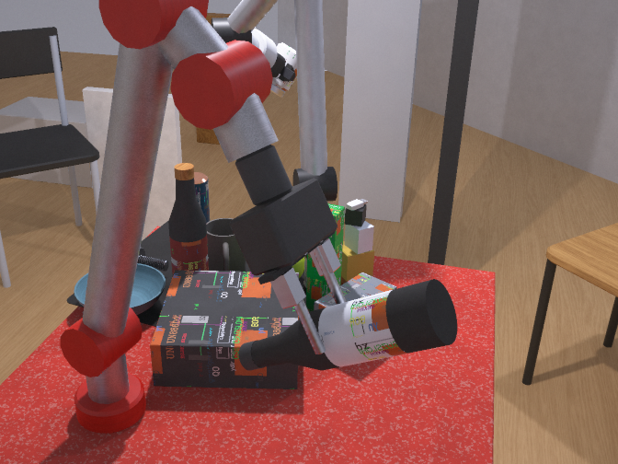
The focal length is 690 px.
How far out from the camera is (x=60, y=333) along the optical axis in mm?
1055

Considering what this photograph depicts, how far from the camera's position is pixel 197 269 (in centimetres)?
111.1

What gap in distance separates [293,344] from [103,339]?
0.262m

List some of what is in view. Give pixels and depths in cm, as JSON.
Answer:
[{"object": "mug", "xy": [223, 247], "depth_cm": 116.4}, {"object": "cube", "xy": [355, 216], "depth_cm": 113.9}, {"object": "bottle", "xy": [363, 330], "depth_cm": 63.7}]

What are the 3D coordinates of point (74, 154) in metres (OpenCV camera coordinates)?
(-0.863, -0.286, 2.525)

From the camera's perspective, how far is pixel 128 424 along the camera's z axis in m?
0.872

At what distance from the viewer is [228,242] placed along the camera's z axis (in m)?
1.180

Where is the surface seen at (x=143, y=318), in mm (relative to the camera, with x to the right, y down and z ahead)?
(-265, 137, 1097)

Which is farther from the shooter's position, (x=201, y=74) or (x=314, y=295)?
(x=314, y=295)

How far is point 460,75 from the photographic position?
215.1cm

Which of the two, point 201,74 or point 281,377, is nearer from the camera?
point 201,74

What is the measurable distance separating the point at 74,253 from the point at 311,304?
1.961m

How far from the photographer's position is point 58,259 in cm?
275.3

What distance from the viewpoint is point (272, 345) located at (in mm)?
713

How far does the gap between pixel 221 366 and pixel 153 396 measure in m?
0.101

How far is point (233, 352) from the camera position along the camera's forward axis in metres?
0.924

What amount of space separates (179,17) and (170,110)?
1.986m

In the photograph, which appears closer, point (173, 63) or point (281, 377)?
point (173, 63)
